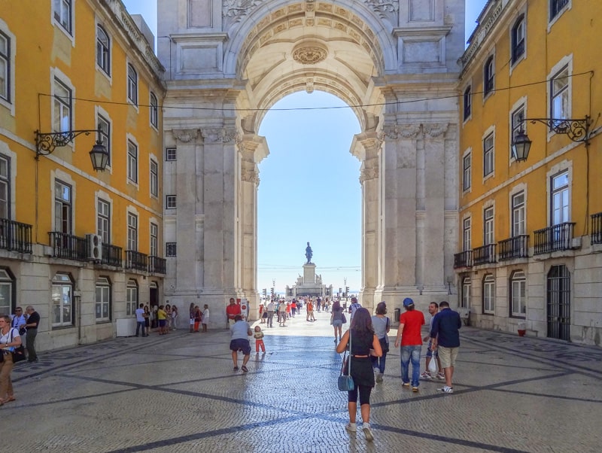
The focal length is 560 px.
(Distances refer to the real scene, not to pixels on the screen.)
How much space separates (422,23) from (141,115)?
1474cm

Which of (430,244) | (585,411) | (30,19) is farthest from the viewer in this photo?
(430,244)

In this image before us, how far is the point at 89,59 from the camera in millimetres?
19641

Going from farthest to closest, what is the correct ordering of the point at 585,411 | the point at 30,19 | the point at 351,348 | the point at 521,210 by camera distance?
the point at 521,210 → the point at 30,19 → the point at 585,411 → the point at 351,348

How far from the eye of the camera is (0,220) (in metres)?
13.4

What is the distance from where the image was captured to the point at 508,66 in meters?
21.8

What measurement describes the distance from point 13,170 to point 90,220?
5.03m

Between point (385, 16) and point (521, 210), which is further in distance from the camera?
point (385, 16)

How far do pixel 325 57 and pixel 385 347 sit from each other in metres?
30.0

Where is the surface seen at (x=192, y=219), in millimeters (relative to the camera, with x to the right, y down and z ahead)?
(-5475, -360, 28375)

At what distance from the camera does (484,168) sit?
81.0 feet

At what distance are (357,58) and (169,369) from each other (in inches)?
1115

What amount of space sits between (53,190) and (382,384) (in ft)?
37.3

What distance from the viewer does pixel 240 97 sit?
3095 cm

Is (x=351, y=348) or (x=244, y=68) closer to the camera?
(x=351, y=348)

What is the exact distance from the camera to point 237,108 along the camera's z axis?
29625mm

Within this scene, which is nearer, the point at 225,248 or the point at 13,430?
the point at 13,430

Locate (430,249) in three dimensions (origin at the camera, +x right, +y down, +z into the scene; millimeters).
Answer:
(6410, 1133, 27828)

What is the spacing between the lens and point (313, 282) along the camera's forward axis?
63562mm

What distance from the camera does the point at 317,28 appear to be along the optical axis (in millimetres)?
33188

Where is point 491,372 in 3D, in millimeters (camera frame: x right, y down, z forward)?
(4009, 3076, 11844)

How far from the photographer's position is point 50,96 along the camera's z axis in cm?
1644

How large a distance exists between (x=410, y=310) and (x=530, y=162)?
12.0 meters
